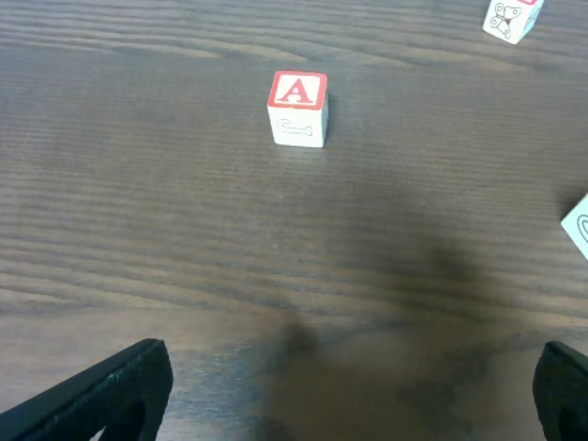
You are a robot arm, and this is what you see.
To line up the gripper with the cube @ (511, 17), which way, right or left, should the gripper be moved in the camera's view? Right.
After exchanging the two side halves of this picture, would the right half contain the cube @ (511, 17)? No.
